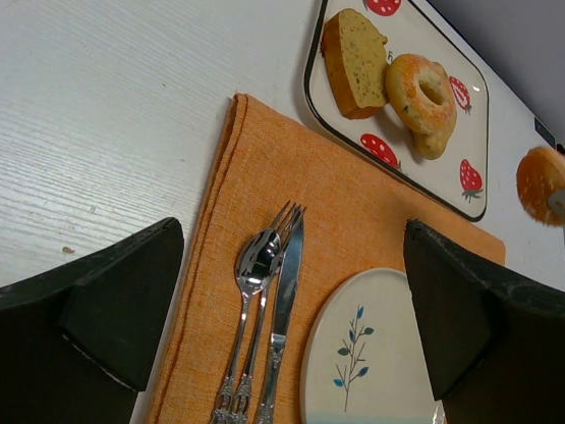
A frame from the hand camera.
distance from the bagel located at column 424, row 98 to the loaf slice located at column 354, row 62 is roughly 8.7 centimetres
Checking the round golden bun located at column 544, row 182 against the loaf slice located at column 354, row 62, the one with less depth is the round golden bun.
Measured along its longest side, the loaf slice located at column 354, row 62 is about 12.0 centimetres.
